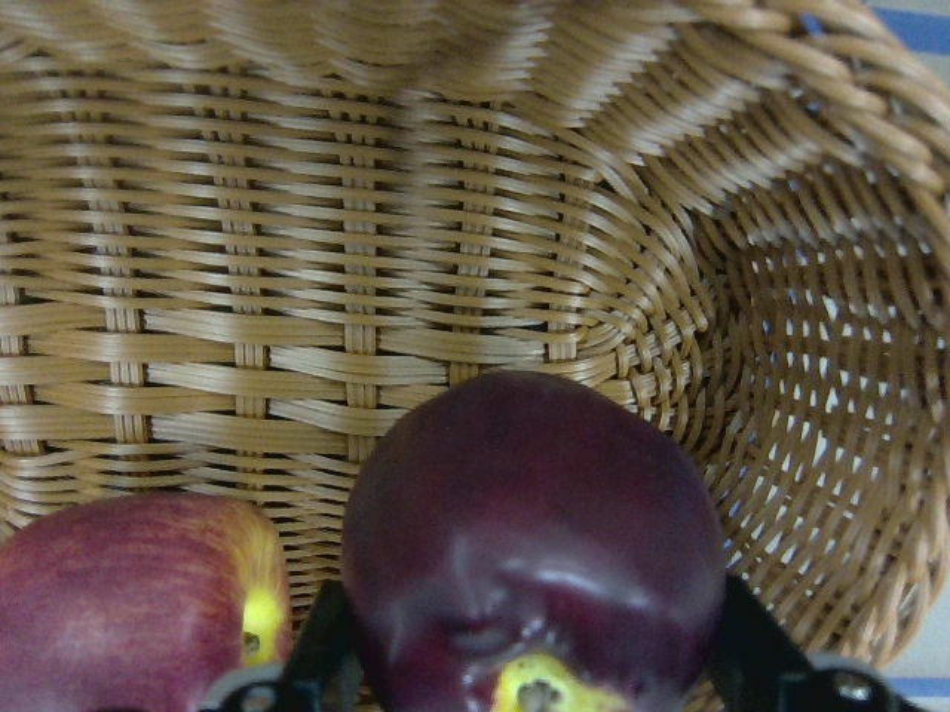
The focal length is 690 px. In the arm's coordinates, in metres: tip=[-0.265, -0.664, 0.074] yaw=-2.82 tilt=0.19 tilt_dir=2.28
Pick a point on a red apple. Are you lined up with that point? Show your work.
Red apple: pixel (135, 608)
Where the gripper would land: (499, 478)
Offset right in the picture ≈ -0.088 m
Offset up in the picture ≈ 0.006 m, ignoring height (the point only appears below the landing spot because of the viewpoint)
Picture right, in the arm's axes = (cos(yaw), sin(yaw)) = (cos(-2.82), sin(-2.82)) = (-0.949, -0.316)
Picture up, in the arm's axes = (-sin(yaw), cos(yaw)) = (0.316, -0.949)
Move = offset right × picture right + offset up × picture up = -0.088 × (-0.949, -0.316) + 0.006 × (0.316, -0.949) = (0.085, 0.022) m
New position = tip + move = (-0.265, -0.664) + (0.085, 0.022) = (-0.180, -0.642) m
Length of the move = √(0.085² + 0.022²) = 0.088 m
Lined up (within 0.02 m)? 0.088 ≥ 0.02, so no
